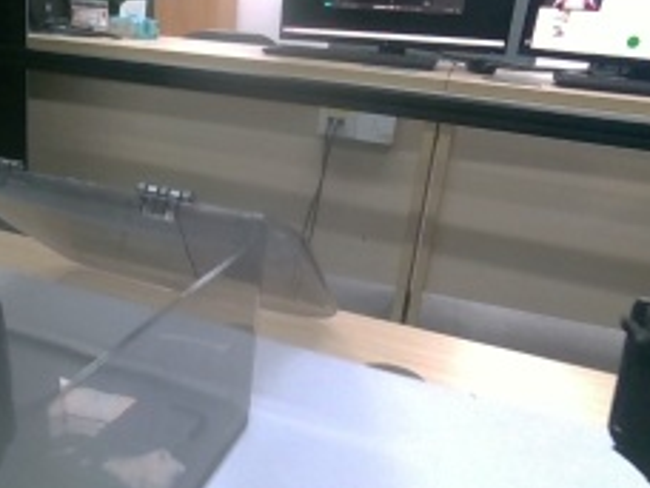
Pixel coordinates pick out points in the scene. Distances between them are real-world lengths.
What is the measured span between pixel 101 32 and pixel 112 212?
1.709m

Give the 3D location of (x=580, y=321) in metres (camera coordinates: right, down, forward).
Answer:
(0.575, 0.179, 1.475)

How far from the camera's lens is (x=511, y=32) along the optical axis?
1.605 metres

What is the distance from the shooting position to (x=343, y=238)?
1527 millimetres

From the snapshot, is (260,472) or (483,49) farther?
(483,49)

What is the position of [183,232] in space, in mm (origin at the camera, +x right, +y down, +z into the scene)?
(-68, -5, 292)

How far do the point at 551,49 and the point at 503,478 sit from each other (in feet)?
4.905

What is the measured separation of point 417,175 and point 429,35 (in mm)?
446

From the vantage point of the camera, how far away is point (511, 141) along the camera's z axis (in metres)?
1.385

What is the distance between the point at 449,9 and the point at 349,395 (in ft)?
4.910

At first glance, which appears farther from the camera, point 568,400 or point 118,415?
point 568,400

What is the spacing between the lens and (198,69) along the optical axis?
3.632 feet

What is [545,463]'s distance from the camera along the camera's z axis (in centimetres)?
29.2

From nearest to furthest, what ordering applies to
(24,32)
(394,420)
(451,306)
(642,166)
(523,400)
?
(394,420), (523,400), (24,32), (642,166), (451,306)

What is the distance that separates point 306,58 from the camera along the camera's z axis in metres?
1.562

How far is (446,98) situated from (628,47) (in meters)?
0.750

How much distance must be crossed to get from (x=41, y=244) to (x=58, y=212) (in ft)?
0.091

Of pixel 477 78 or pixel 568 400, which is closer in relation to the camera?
pixel 568 400

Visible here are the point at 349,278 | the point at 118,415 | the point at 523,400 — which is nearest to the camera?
the point at 118,415

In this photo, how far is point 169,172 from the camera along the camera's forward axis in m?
1.587

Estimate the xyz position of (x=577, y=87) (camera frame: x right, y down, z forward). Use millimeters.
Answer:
(548, -342, 1451)

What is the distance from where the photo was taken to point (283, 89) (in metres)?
1.077

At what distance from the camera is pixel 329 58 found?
5.252ft
